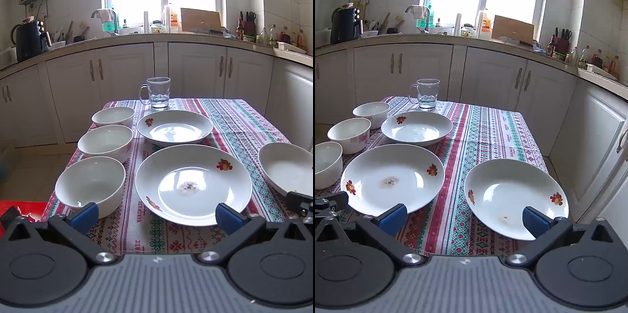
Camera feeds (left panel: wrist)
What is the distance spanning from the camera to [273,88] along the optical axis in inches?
39.96

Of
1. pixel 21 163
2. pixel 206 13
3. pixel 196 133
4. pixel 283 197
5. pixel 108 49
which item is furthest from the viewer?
pixel 21 163

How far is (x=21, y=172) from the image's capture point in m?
1.19

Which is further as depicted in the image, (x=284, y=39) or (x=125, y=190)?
(x=284, y=39)

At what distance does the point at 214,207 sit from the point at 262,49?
1.17m

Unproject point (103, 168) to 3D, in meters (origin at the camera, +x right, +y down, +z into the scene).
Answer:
(-0.085, 0.019, 0.284)

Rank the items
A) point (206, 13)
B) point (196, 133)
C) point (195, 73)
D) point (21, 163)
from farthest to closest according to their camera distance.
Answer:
point (21, 163) > point (206, 13) > point (195, 73) > point (196, 133)

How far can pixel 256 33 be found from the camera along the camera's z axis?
3.595 feet

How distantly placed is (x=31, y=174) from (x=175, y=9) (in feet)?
5.96

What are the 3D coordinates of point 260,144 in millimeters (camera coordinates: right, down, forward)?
(259, -33, 392)

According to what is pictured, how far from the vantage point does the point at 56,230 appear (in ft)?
0.24

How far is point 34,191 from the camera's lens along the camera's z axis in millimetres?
1038

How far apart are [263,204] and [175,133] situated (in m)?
0.27

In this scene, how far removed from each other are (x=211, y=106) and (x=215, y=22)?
1.17 m

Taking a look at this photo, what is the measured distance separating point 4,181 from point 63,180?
1.42 m

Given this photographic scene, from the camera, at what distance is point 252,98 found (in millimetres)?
1115

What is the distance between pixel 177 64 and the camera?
101.5cm

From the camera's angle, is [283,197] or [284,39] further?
[284,39]

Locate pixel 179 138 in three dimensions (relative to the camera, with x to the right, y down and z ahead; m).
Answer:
(0.054, -0.043, 0.422)

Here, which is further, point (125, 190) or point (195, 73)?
point (195, 73)

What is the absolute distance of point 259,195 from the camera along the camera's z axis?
0.865 ft

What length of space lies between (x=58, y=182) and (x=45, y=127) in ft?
4.14

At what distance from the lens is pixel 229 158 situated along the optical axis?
30.5 centimetres
